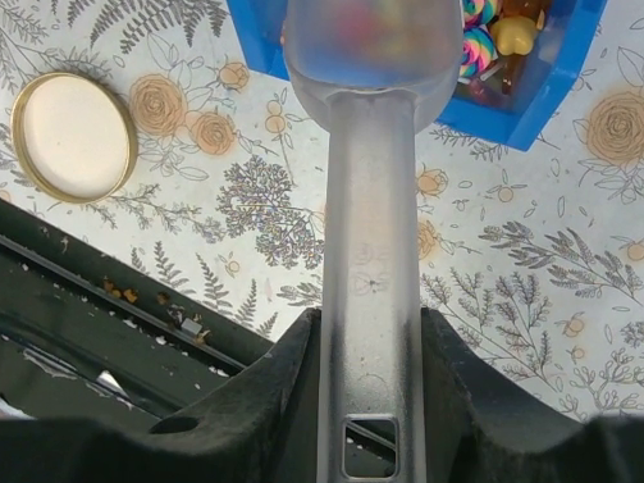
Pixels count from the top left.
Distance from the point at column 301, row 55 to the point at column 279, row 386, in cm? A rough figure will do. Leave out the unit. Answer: 10
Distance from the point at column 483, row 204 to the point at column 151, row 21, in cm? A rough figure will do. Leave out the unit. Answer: 24
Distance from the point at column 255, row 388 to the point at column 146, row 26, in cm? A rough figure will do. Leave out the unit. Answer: 33
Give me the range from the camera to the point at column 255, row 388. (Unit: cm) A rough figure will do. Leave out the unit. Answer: 9
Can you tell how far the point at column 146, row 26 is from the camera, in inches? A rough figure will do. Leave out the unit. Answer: 14
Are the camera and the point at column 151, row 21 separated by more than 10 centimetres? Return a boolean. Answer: true
